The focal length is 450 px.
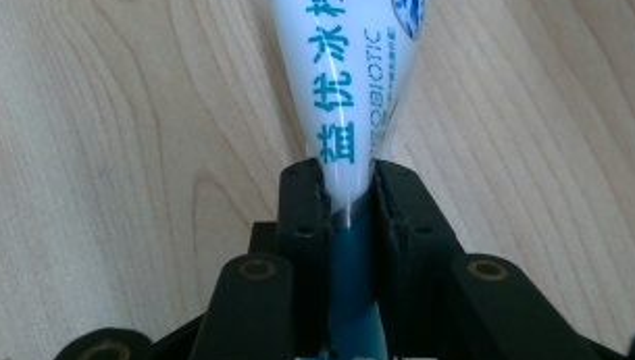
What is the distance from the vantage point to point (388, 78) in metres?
0.089

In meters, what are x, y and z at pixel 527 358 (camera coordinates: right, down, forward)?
(0.024, 0.020, 0.052)

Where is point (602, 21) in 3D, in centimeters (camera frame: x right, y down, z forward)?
(8.0, -4.4, 12.6)

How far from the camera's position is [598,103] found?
126 mm

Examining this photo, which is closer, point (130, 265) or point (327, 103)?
point (327, 103)

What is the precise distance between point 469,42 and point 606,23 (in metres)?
0.039

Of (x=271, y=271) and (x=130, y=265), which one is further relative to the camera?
(x=130, y=265)

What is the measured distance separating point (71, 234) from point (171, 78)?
0.051 metres

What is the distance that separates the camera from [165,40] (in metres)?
0.123

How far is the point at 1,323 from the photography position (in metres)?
0.121

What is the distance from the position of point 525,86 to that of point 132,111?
4.28 inches

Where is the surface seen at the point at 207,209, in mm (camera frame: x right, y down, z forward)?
(-30, 8, 123)

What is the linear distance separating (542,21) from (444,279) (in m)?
0.091

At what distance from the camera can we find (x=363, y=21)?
0.085 metres

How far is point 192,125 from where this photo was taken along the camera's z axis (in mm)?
123

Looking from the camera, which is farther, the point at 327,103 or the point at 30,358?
the point at 30,358

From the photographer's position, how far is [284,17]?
86 millimetres

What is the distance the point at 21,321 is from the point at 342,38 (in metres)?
0.113

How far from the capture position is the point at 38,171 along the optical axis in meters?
0.121

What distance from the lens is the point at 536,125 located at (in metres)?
0.126

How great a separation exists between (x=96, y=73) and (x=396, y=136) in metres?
0.084
